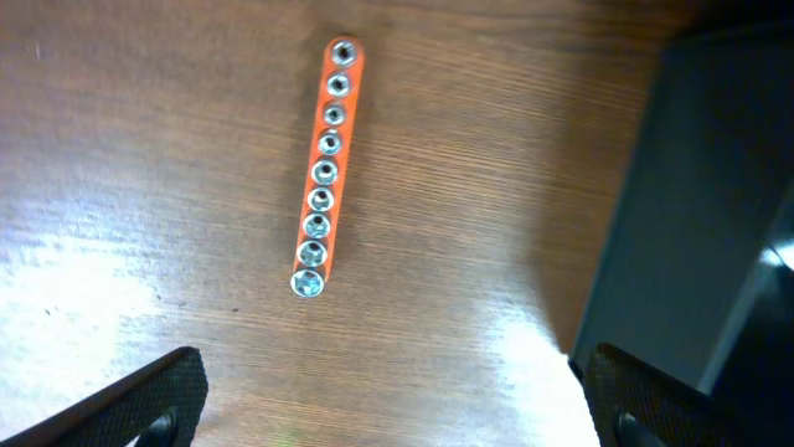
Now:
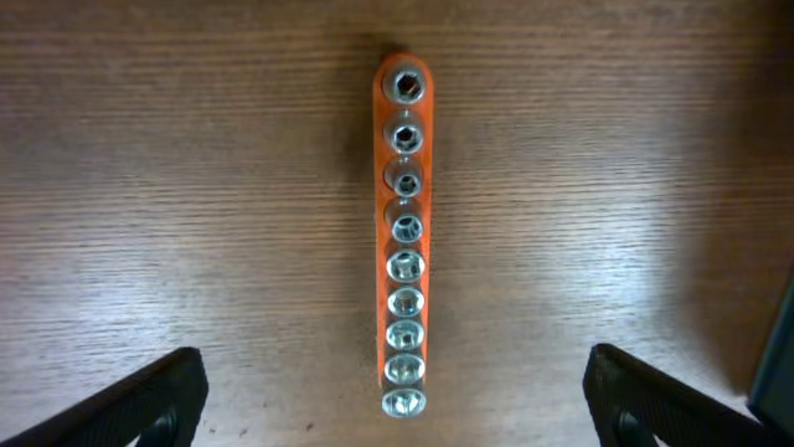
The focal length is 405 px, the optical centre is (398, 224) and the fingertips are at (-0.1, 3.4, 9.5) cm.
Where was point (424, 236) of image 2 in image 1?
[341, 153]
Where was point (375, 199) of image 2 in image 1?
[314, 126]
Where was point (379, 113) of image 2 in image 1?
[325, 68]
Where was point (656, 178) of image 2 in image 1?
[507, 160]
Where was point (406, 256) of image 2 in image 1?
[326, 166]
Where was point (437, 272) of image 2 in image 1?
[350, 197]
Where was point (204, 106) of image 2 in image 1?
[217, 44]
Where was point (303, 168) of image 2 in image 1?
[272, 99]
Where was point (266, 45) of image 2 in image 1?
[266, 15]
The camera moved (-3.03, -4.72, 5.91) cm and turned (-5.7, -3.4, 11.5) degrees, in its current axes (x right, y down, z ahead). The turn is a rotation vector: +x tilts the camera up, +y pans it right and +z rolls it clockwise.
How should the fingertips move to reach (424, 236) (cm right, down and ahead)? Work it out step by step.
Match in image 1: (341, 153)
Lens distortion: small
Corrected for the turn = (341, 153) rotated by (5.7, 3.4, -11.5) degrees = (347, 122)
Disparity in y = 122 - 236 = -114 px
Pixels from centre = 122 - 224 = -102 px
Depth = (focal length * move down - pixels from centre * move ahead) / disparity = (405 * (-4.72) - (-102) * 5.91) / (-114) = (-1911.6 - (-602.82)) / (-114) = -1308.78 / (-114) = 11.5 cm
Right of the camera = (x - centre x) * depth / focal length = (424 - 398) * 11.5 / 405 = 0.7 cm
Down from the camera = (y - centre y) * depth / focal length = (236 - 224) * 11.5 / 405 = 0.3 cm
Offset = (right, down, depth) - fingertips = (0.7, 0.3, 11.5) - (-0.1, 3.4, 9.5) = (0.8, -3.1, 2.0) cm
Is that point where the fingertips would close? no
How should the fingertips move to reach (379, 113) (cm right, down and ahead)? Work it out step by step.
Match in image 1: (325, 68)
Lens distortion: small
Corrected for the turn = (325, 68) rotated by (5.7, 3.4, -11.5) degrees = (312, 38)
Disparity in y = 38 - 113 = -75 px
Pixels from centre = 38 - 224 = -186 px
Depth = (focal length * move down - pixels from centre * move ahead) / disparity = (405 * (-4.72) - (-186) * 5.91) / (-75) = (-1911.6 - (-1099.26)) / (-75) = -812.34 / (-75) = 10.8 cm
Right of the camera = (x - centre x) * depth / focal length = (379 - 398) * 10.8 / 405 = -0.5 cm
Down from the camera = (y - centre y) * depth / focal length = (113 - 224) * 10.8 / 405 = -3.0 cm
Offset = (right, down, depth) - fingertips = (-0.5, -3.0, 10.8) - (-0.1, 3.4, 9.5) = (-0.4, -6.4, 1.3) cm
Is that point where the fingertips would close? no
